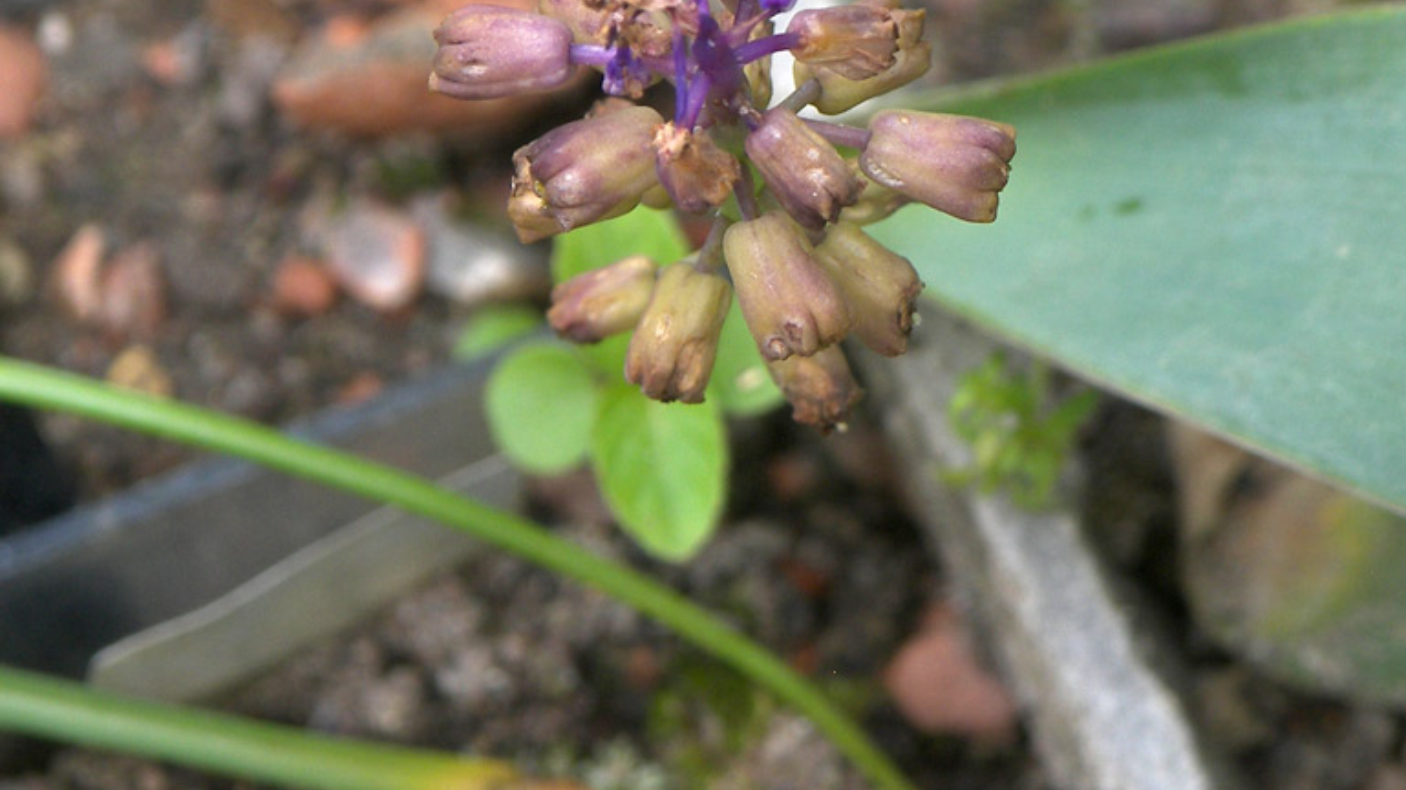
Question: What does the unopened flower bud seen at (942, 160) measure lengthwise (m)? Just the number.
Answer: 0.011

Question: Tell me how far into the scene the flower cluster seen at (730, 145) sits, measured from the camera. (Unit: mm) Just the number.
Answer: 220

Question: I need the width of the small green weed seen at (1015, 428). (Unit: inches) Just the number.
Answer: 0.6

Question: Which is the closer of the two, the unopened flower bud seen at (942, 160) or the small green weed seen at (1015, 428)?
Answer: unopened flower bud

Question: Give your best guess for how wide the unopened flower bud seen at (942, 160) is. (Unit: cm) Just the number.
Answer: 0.7

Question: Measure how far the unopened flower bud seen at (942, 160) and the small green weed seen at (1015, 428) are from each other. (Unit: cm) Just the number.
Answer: 6.4

